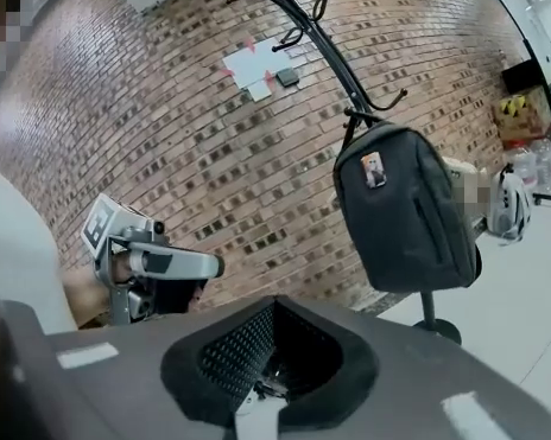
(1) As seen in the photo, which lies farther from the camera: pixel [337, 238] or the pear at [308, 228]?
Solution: Not in this picture.
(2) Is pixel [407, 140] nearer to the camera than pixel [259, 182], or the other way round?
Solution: Pixel [407, 140].
